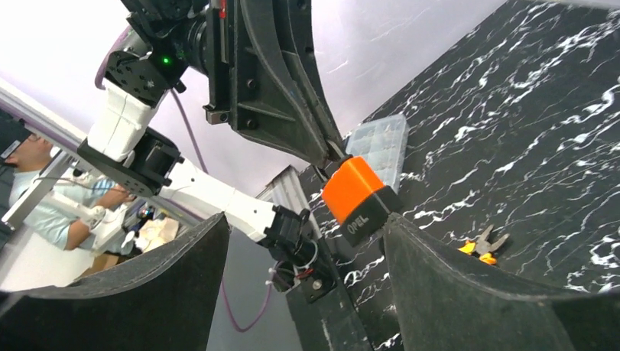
- Would you say the spot at pixel (x=195, y=297) or the spot at pixel (x=598, y=265) is farther from the camera?
= spot at pixel (x=598, y=265)
- how far is it the spot at pixel (x=195, y=297) to the spot at pixel (x=598, y=265)
(Unit: inches) Number only.
= 19.5
- What's the distance from my viewpoint to the spot at pixel (x=410, y=195)? (Unit: inches) Number only.
= 25.1
- The spot at pixel (x=13, y=264) — depth? (Unit: inches) Number only.
= 83.1
- Find the distance between the spot at pixel (x=38, y=254) and the camera. (Unit: inches) Number only.
= 89.9
- Is the camera more than 40 inches away from the spot at pixel (x=546, y=167)?
= No.
